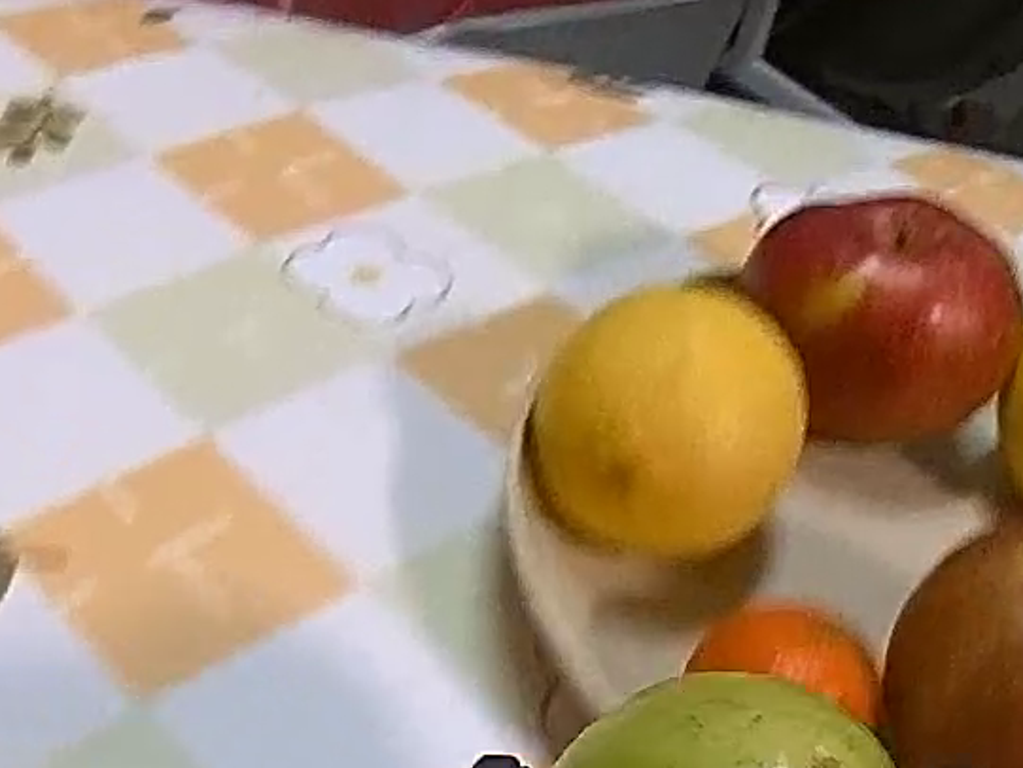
1. Assuming x increases rightward, does the lemon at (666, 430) have a larger x-coordinate than the image's centre pixel?
yes
2. Is the strip of image to the left of the lemon wider than the strip to its right?
yes
